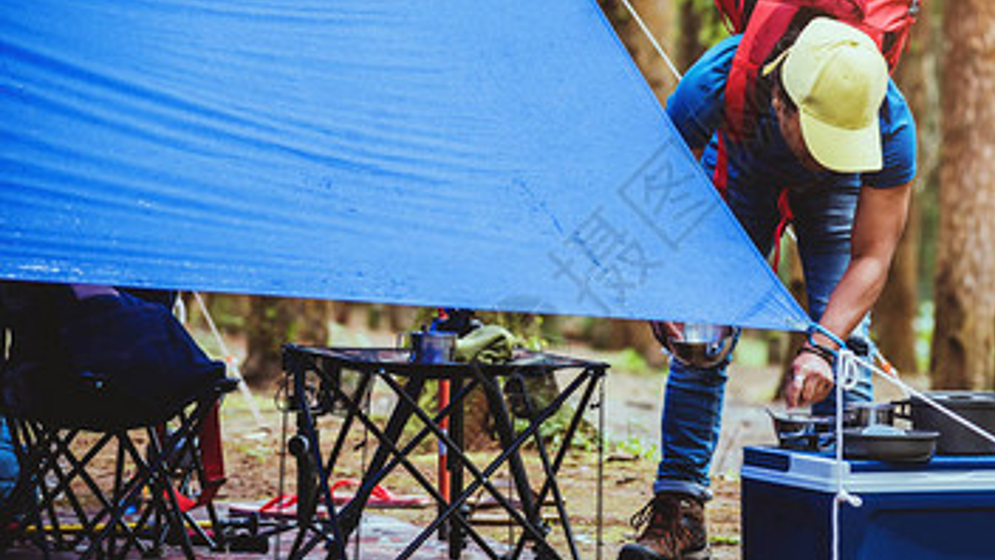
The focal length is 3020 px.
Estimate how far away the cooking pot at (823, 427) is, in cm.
722.9
